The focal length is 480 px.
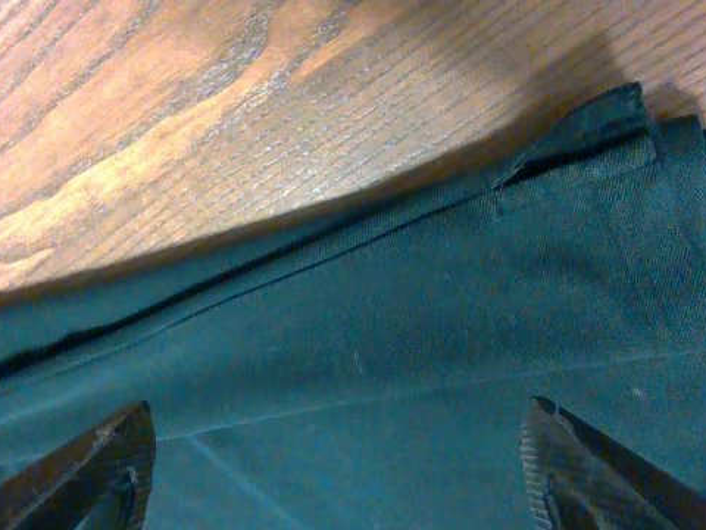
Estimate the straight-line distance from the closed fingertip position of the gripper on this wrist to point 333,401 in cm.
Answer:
11.5

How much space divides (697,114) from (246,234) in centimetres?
15.9

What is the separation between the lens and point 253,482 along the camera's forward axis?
23.1 centimetres

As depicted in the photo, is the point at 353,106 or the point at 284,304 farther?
the point at 284,304

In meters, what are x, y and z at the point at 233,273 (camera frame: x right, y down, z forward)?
(-0.050, 0.003, 0.197)

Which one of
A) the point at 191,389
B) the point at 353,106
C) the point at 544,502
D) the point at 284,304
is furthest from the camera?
the point at 191,389

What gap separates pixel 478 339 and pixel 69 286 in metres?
0.185

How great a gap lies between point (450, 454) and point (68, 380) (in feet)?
0.607

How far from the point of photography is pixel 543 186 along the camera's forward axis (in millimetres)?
158

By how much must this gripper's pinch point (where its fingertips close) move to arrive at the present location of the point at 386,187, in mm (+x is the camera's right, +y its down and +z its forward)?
(16, -63, 81)

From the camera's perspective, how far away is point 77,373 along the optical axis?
0.226m

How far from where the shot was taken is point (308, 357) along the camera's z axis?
7.99 inches

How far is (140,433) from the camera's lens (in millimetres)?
88

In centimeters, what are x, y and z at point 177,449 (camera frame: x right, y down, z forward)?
(-8.8, 9.2, 23.4)

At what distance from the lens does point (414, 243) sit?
179mm

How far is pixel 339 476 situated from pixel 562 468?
0.158m

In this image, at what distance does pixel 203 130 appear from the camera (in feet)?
0.595

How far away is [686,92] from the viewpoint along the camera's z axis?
0.488 feet

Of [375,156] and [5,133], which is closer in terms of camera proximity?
[375,156]

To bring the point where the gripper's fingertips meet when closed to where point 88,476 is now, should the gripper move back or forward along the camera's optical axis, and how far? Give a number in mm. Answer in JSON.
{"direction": "back", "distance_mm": 25}

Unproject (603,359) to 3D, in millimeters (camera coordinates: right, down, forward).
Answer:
(92, 35, 179)

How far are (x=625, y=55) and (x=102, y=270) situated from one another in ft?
0.714

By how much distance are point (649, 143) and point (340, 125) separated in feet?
0.321

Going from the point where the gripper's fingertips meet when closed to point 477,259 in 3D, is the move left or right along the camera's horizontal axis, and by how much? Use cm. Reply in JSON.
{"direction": "right", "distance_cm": 4.9}

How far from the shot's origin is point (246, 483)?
0.762 feet

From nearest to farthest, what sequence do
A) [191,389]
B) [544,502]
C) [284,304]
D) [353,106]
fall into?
[544,502] → [353,106] → [284,304] → [191,389]

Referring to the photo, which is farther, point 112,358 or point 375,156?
point 112,358
